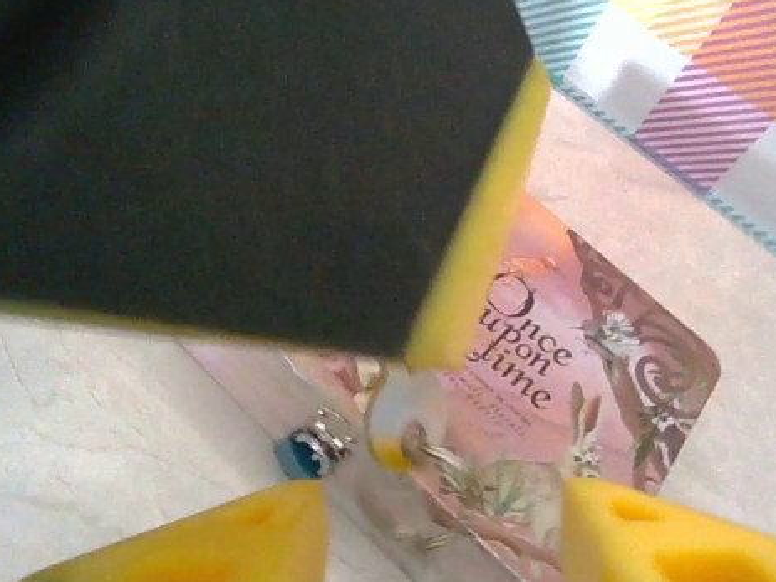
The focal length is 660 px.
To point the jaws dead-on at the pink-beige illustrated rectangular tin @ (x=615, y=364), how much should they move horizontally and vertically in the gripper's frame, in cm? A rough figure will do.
9 cm to the right and 12 cm down
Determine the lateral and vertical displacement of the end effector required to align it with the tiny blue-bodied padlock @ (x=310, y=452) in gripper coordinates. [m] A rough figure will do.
0.06 m to the left and 0.13 m down
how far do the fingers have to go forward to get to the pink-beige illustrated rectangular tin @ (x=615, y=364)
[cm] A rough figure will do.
About 21 cm
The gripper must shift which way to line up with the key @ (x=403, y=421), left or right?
Left
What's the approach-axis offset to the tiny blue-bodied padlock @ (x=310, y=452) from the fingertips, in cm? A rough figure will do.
About 16 cm
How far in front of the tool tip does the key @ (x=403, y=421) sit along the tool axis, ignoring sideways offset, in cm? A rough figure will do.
About 15 cm
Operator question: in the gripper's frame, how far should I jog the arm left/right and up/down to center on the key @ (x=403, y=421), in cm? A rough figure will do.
1 cm to the left and 11 cm down
